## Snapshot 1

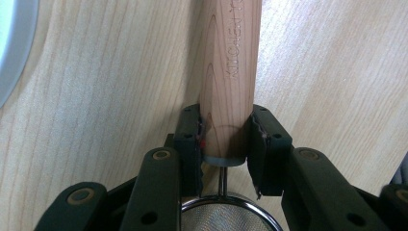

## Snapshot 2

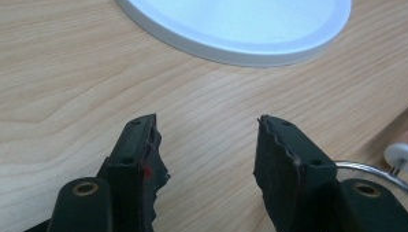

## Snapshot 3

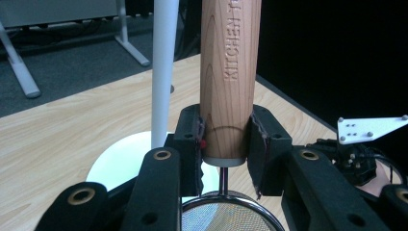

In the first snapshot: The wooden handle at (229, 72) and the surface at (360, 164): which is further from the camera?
the surface at (360, 164)
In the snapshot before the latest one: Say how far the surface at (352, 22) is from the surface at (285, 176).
23.8 centimeters
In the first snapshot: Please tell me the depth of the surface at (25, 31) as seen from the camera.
8.8 centimeters
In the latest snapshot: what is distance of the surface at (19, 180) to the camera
30.6 centimeters
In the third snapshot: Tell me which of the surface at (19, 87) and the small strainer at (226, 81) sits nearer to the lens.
the small strainer at (226, 81)
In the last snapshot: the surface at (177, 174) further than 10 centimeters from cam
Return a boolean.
false
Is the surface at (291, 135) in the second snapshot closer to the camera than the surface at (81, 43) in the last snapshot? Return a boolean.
true
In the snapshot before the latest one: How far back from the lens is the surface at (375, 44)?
26.1 centimeters
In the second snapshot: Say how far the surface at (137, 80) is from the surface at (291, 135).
12.4 centimeters
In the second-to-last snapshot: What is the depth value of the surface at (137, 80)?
19.0 centimeters
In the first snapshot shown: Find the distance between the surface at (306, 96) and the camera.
11.3 centimeters
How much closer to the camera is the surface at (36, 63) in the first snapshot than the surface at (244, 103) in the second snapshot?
10.2 centimeters
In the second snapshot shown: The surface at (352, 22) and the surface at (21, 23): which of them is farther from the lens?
the surface at (352, 22)
